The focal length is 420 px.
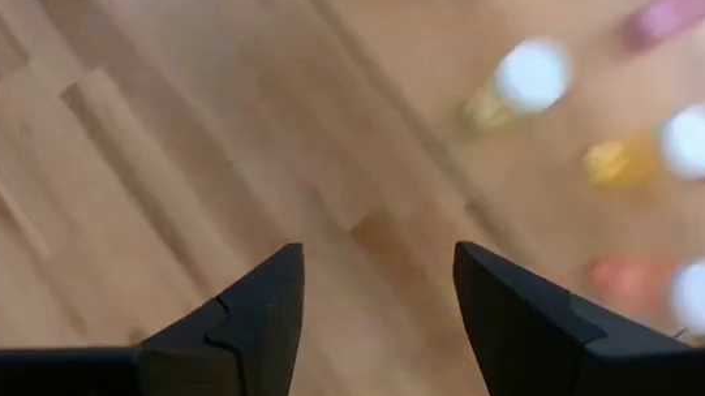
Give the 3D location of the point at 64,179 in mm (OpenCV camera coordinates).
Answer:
(-249, -16, 357)

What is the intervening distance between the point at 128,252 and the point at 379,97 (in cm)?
25.6

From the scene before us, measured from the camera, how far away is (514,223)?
223 mm

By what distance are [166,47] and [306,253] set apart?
22.3cm

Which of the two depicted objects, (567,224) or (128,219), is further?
(128,219)

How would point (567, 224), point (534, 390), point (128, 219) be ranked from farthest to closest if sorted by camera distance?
point (128, 219) > point (567, 224) > point (534, 390)

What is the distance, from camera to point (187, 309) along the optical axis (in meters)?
0.355

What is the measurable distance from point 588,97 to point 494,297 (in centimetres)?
19.4

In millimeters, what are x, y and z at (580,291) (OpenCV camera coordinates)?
(119, 49, 223)

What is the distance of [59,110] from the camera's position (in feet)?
1.184

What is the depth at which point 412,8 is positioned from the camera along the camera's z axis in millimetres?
229

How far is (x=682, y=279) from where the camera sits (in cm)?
21.9

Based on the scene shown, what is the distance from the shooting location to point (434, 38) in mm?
228

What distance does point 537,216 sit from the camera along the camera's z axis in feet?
0.734

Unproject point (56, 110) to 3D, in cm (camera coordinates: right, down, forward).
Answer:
(-26.0, -7.7, 36.1)

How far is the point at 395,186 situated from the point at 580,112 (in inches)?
6.72

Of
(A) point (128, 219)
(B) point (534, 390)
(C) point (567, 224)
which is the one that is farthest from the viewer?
(A) point (128, 219)

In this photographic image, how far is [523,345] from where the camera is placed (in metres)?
0.075

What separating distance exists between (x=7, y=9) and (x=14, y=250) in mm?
215

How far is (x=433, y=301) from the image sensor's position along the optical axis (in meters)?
0.367

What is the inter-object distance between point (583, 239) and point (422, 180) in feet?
0.544

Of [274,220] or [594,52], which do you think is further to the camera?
[274,220]
